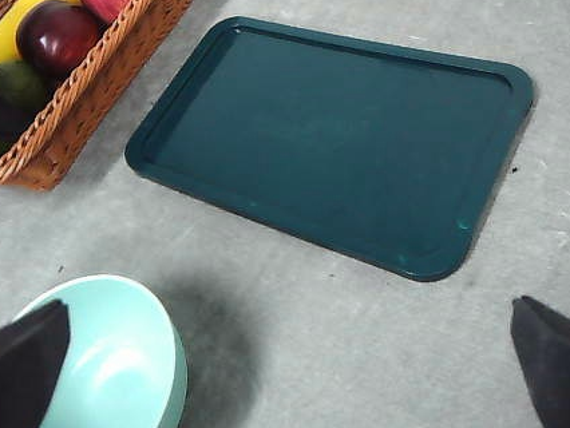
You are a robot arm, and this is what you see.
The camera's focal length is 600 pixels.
What's the depth of the dark teal tray @ (x=333, y=141) in this frame? Reply in plain English.
From the lens, the dark teal tray @ (x=333, y=141) is about 16.2 inches away.

So how far away from us is the spot at pixel (x=126, y=102) in this picture? Reply in plain English.
The distance between the camera and the spot at pixel (x=126, y=102) comes out to 19.6 inches.

From this vantage point, how far off is the spot at pixel (x=525, y=258)? Reply in plain English.
Along the camera's viewing axis, the spot at pixel (x=525, y=258) is 13.3 inches out.

Estimate the distance from the camera to the spot at pixel (x=341, y=162). Reply in plain English.
In camera coordinates, the spot at pixel (x=341, y=162) has a depth of 15.8 inches.

Not the pixel distance, the real one: how far is the dark teal tray @ (x=333, y=141) from the spot at pixel (x=388, y=163)? Reply in plain English.
The Euclidean distance from the dark teal tray @ (x=333, y=141) to the spot at pixel (x=388, y=163) measures 1.7 inches.

What's the straight distance from the spot at pixel (x=175, y=146) over to the spot at pixel (x=525, y=258)? Reply in plain English.
The direct distance between the spot at pixel (x=175, y=146) and the spot at pixel (x=525, y=258) works out to 10.1 inches.

How far do you reckon the spot at pixel (x=420, y=12) is from the spot at pixel (x=126, y=102)? Reply in plain English.
Going straight from the spot at pixel (x=420, y=12) to the spot at pixel (x=126, y=102) covers 9.7 inches.

Compute the depth of the spot at pixel (x=420, y=12) in camera coordinates. Reply in plain English.
The spot at pixel (x=420, y=12) is at a depth of 17.8 inches.

